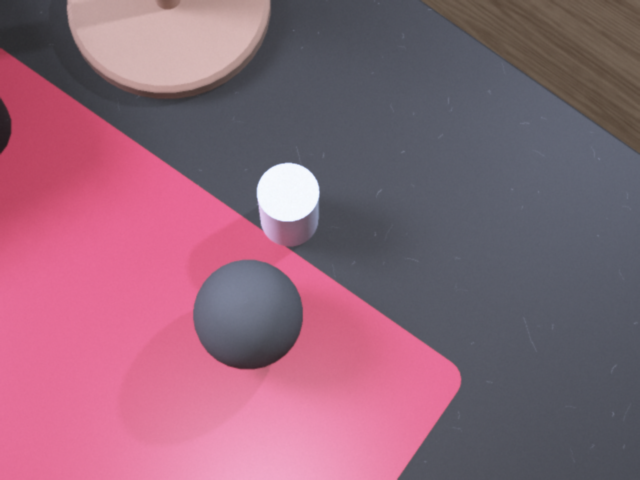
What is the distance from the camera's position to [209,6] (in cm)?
62.7

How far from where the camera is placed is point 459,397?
1.874ft

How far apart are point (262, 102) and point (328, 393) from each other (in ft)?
0.570

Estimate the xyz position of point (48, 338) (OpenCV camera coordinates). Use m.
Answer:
(-0.146, 0.053, 0.579)

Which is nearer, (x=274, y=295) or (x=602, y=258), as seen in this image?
(x=274, y=295)

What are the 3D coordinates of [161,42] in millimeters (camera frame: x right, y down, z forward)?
(-91, -114, 619)

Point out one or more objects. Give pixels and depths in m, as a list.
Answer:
- cylinder [288, 204]: 0.558 m

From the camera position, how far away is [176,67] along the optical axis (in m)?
0.614

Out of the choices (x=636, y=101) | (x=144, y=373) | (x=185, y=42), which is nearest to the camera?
(x=144, y=373)

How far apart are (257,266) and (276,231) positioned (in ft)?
0.126

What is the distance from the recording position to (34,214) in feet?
1.971

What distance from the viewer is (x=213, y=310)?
531mm

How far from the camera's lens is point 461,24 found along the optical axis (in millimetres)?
1643

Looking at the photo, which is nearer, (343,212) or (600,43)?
(343,212)

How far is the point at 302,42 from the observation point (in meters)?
0.636

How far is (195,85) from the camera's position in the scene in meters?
0.613

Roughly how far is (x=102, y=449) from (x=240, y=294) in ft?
0.379

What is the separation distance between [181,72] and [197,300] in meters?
0.145
